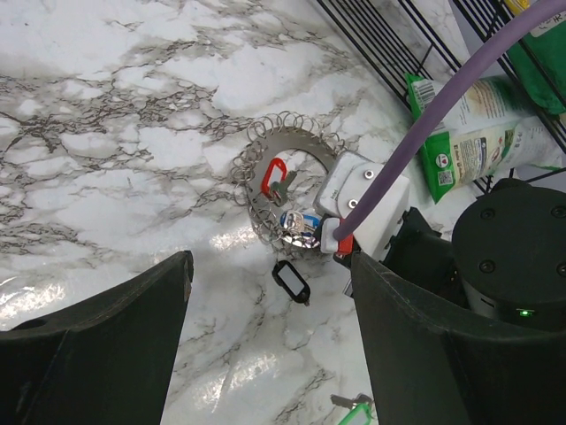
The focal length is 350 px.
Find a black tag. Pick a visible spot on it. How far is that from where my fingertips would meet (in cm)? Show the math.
Where the fingertips would meet: at (270, 260), depth ≈ 14.9 cm
Black tag: at (287, 278), depth ≈ 34.0 cm
Forward = object depth − fingertip depth = 34.0 − 14.9 = 19.1 cm
Right of the fingertips ≈ 0.9 cm
Down from the fingertips ≈ 4.2 cm
Distance = √(forward² + right² + down²) = √(19.1² + 0.9² + 4.2²) = 19.6 cm
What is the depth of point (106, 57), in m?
0.305
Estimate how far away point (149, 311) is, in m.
0.104
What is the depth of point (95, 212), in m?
0.268
